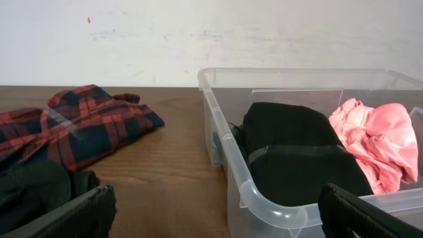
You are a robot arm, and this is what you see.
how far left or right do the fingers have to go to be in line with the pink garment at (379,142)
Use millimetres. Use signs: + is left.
-232
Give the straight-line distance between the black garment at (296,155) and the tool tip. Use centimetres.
18.6
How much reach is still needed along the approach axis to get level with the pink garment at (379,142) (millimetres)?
180
